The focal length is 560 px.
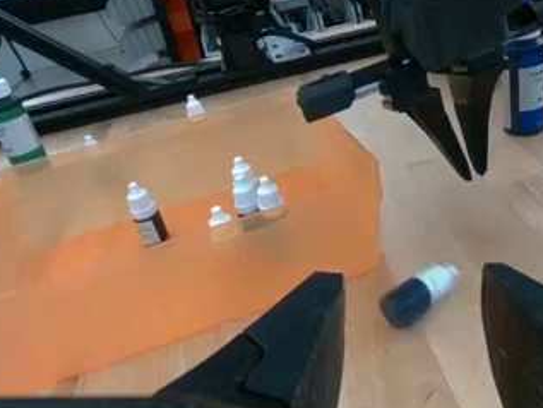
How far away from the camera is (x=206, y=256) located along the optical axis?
301 millimetres

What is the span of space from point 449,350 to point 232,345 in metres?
0.223

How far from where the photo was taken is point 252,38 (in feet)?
2.307

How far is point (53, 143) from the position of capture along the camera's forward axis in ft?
2.284

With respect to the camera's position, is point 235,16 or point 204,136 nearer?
point 204,136

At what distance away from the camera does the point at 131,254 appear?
0.292 metres

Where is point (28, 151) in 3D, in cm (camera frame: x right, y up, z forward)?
(-24.4, 5.4, 61.0)

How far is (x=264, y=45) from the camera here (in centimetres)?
73.5

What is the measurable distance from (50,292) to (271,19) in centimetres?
51.8

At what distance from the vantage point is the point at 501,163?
15.93 inches

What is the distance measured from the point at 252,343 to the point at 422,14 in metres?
0.233

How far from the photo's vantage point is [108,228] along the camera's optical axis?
0.471 meters

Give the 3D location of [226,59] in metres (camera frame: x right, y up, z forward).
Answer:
(-0.053, 0.182, 0.711)

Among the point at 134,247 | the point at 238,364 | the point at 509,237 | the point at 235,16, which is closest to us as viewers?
the point at 238,364

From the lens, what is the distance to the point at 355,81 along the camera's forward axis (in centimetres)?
33.6

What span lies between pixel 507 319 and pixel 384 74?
26.2 cm

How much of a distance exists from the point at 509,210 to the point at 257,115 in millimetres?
212

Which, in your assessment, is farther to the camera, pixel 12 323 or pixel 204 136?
pixel 204 136

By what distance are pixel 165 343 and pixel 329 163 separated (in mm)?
206

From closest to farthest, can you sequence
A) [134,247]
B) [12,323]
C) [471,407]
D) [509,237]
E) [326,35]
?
[471,407]
[12,323]
[509,237]
[134,247]
[326,35]

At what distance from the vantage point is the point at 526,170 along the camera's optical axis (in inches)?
15.28

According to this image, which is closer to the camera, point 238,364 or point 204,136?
point 238,364

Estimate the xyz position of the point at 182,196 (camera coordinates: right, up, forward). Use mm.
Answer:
(-71, 7, 476)
